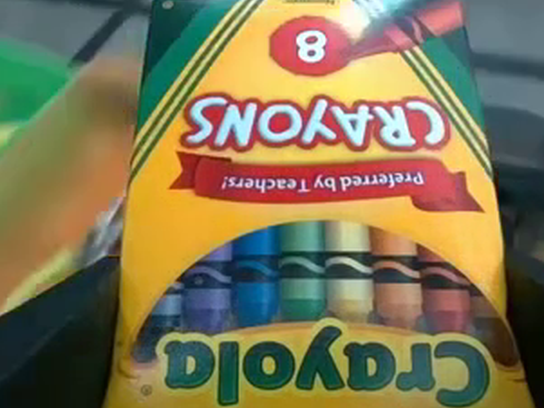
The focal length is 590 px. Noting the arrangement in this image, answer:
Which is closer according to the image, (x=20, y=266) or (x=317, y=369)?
(x=317, y=369)

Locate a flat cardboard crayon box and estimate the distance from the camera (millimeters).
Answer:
(308,228), 101 millimeters

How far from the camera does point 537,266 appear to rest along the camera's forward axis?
10.2cm

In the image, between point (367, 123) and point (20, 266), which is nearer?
point (367, 123)

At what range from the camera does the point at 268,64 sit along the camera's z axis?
11.6 centimetres

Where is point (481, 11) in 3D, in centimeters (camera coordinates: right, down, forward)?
(62.5, -57.4, 174.9)

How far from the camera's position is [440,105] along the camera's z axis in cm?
11.2

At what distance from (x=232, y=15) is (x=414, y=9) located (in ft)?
0.12

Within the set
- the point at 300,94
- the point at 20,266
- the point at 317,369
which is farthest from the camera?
the point at 20,266

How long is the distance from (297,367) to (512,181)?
1.010ft

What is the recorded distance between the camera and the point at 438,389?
3.58 inches

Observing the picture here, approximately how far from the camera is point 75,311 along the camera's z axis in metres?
0.08

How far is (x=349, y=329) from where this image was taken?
3.72 inches

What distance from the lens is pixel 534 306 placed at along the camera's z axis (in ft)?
0.32

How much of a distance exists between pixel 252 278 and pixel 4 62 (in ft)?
1.51

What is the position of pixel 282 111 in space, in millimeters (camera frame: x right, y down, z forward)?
(2, -18, 111)

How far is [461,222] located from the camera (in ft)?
0.33
